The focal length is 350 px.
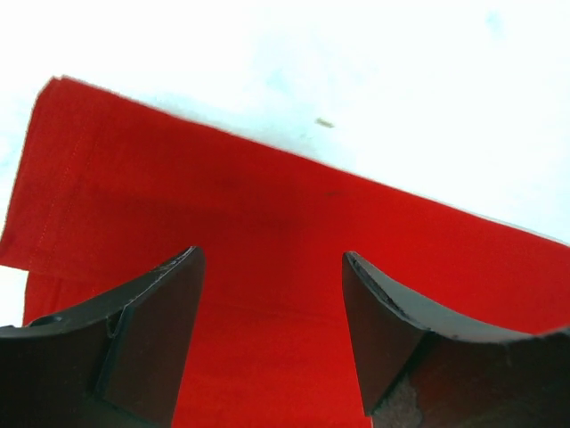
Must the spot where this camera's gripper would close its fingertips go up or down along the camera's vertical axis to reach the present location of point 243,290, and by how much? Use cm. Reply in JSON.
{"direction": "down", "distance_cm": 2.5}

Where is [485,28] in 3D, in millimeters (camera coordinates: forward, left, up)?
(218, -128, 119)

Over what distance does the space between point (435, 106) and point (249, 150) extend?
0.124 metres

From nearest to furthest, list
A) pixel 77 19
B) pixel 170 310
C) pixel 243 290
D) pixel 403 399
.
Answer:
pixel 403 399
pixel 170 310
pixel 77 19
pixel 243 290

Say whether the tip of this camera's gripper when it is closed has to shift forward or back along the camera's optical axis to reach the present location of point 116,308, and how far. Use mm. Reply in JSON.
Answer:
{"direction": "back", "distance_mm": 67}

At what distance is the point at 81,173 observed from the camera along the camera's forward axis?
165 mm

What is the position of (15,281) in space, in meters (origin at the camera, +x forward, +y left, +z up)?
(0.170, 0.131, -0.031)

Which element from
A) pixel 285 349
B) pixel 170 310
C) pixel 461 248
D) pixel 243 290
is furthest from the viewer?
pixel 461 248

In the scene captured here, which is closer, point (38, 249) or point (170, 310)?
point (170, 310)

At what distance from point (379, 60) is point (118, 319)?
19.2 cm

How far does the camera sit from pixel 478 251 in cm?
25.9

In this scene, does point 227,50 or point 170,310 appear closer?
point 170,310

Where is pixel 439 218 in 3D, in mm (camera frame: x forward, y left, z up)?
(240, -108, -1)

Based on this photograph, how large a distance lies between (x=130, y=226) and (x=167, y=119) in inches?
2.26

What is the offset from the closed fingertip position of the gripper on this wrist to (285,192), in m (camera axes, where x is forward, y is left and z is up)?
(0.050, -0.006, 0.032)

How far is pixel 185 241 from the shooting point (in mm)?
188

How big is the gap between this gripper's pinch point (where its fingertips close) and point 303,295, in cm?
8.0

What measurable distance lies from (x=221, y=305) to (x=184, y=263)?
0.287 ft

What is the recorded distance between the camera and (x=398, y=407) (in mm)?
76

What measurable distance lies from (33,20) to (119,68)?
3.6 cm

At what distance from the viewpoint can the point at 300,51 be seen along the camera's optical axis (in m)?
0.186

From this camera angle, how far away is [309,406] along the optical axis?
0.247 meters

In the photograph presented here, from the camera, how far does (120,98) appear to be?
6.46 inches

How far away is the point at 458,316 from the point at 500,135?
215 millimetres

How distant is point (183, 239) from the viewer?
7.37 inches

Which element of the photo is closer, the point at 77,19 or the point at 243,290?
the point at 77,19

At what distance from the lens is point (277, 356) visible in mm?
227
